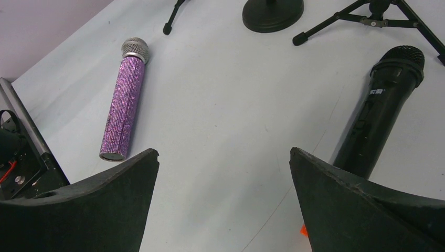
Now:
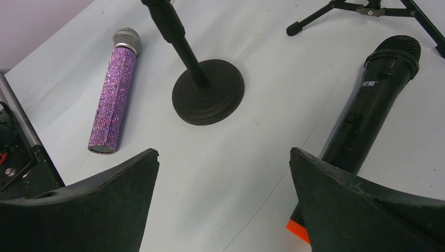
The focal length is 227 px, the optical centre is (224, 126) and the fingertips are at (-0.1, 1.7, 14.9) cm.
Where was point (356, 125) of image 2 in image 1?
[366, 132]
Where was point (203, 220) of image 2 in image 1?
[215, 225]
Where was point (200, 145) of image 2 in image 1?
[210, 151]
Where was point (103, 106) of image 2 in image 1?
[114, 114]
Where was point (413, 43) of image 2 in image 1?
[417, 53]
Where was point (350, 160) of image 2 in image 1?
[361, 165]
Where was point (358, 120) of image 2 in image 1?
[367, 127]
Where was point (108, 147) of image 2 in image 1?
[120, 154]
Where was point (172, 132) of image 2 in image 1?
[182, 138]
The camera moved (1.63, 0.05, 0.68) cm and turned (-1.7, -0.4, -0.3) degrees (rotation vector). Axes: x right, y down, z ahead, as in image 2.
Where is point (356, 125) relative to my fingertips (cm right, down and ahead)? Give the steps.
Same point in image 1: (366, 132)
Lens distortion: small
With the camera's turn undone = (366, 132) rotated by (1.7, 0.4, 0.3) degrees = (368, 126)
Shift in x = 368 - 356 = 12 px
Pixels from centre = 368 - 224 = 144 px
Depth = (focal length * move right - pixels from centre * move ahead) / shift = (227 * 1.63 - 144 * 0.68) / 12 = (370.01 - 97.92) / 12 = 272.09 / 12 = 22.7 cm
Right of the camera ≈ 13.4 cm
Down from the camera ≈ -0.1 cm
From the fingertips = (right, down, depth) - fingertips = (13.4, -0.1, 22.7) - (-0.1, 1.7, 14.9) = (13.5, -1.8, 7.8) cm
Between the fingers? no
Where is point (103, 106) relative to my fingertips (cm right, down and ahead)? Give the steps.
Same point in image 1: (114, 114)
Lens distortion: small
With the camera's turn undone = (114, 114) rotated by (1.7, 0.4, 0.3) degrees = (116, 107)
Shift in x = 116 - 103 = 13 px
Pixels from centre = 116 - 224 = -108 px
Depth = (focal length * move right - pixels from centre * move ahead) / shift = (227 * 1.63 - (-108) * 0.68) / 13 = (370.01 - (-73.44)) / 13 = 443.45 / 13 = 34.1 cm
Right of the camera ≈ -18.4 cm
Down from the camera ≈ -3.1 cm
From the fingertips = (right, down, depth) - fingertips = (-18.4, -3.1, 34.1) - (-0.1, 1.7, 14.9) = (-18.3, -4.8, 19.2) cm
Between the fingers? no
